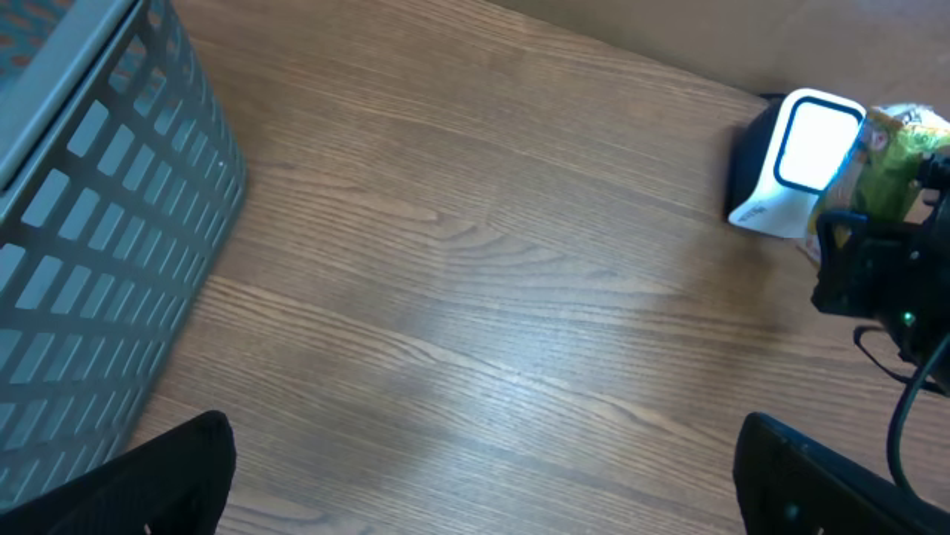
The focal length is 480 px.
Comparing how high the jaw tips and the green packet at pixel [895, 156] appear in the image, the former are lower.
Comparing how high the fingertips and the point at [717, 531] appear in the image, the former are higher.
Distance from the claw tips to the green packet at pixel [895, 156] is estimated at 39.5 cm.
